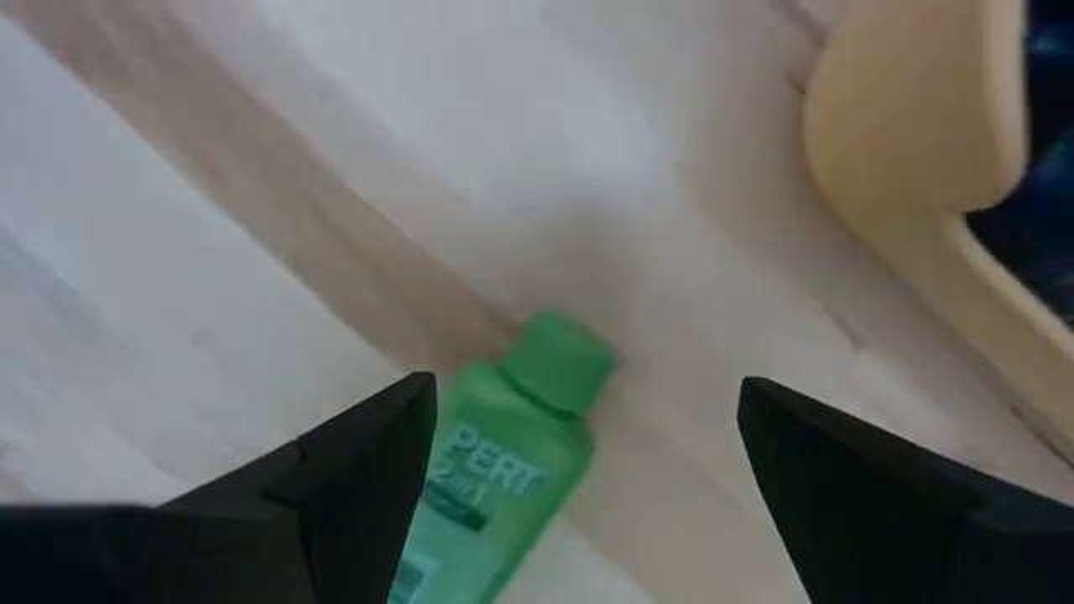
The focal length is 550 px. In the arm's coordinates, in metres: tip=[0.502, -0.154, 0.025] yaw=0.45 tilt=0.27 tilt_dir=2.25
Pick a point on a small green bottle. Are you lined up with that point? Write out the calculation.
Small green bottle: pixel (505, 453)
Going straight down, the gripper lands at: (589, 381)
Offset right in the image ≈ -0.018 m
Offset up in the image ≈ -0.015 m
Image right, in the arm's axes = (cos(yaw), sin(yaw)) = (cos(0.45), sin(0.45)) = (0.900, 0.435)
Image up, in the arm's axes = (-sin(yaw), cos(yaw)) = (-0.435, 0.900)
Move = offset right × image right + offset up × image up = -0.018 × (0.900, 0.435) + (-0.015) × (-0.435, 0.900) = (-0.010, -0.021) m
New position = tip + move = (0.502, -0.154) + (-0.010, -0.021) = (0.492, -0.175) m
Distance to move = √((-0.010)² + (-0.021)²) = 0.023 m
Lined up (within 0.02 m)? 0.023 ≥ 0.02, so no
